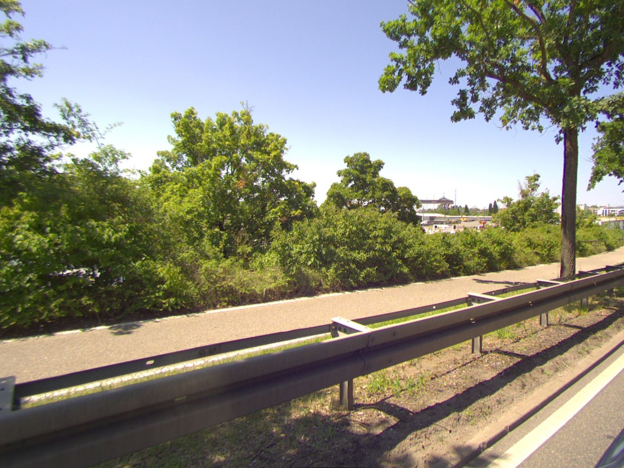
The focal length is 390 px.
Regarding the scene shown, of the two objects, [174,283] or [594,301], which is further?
[594,301]

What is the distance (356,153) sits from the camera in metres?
18.1

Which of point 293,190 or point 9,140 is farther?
point 293,190

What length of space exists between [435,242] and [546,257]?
28.8ft

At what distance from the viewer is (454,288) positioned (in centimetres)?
833

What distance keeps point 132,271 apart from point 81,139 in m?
3.87

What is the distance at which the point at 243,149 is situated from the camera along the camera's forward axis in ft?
31.5

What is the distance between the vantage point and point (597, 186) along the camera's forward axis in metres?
15.8

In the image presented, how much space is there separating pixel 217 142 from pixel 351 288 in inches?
172

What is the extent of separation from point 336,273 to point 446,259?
4155mm

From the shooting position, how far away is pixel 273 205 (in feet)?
29.4

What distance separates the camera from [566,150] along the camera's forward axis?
7798mm

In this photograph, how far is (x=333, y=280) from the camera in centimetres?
763

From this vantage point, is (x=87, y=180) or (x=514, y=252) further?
(x=514, y=252)

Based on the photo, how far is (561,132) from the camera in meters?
8.05

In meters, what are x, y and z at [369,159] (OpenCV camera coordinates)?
(2.80, -3.46, 18.44)

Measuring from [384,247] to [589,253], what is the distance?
60.6 ft

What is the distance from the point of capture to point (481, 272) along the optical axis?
11061mm

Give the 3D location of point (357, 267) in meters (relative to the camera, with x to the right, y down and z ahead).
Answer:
(0.97, 0.69, 8.27)

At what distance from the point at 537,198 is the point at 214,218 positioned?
21540 millimetres

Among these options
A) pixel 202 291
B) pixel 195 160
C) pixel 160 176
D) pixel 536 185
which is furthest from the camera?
pixel 536 185

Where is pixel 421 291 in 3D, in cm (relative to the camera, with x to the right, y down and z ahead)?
(225, 113, 781)

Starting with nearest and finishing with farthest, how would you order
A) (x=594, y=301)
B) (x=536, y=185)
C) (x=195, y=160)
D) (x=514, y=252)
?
(x=594, y=301), (x=195, y=160), (x=514, y=252), (x=536, y=185)
